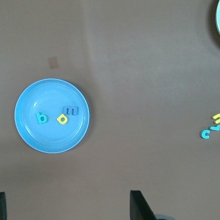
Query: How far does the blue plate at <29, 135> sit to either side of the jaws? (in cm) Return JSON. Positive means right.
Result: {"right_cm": -13.4}
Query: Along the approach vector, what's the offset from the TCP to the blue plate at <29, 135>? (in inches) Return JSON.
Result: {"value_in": 15.9}
